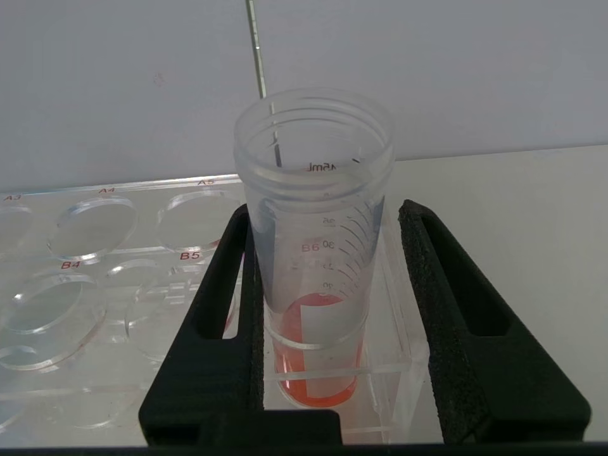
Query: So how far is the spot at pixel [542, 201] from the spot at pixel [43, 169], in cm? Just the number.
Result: 34.9
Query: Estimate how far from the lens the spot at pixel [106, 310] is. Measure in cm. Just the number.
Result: 23.0
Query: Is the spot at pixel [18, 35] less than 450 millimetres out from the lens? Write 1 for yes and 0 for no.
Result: 1
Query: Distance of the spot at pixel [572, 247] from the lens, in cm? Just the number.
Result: 24.6
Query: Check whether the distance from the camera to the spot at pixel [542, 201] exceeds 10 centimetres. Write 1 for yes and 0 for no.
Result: 1
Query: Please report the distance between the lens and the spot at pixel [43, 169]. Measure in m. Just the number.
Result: 0.288
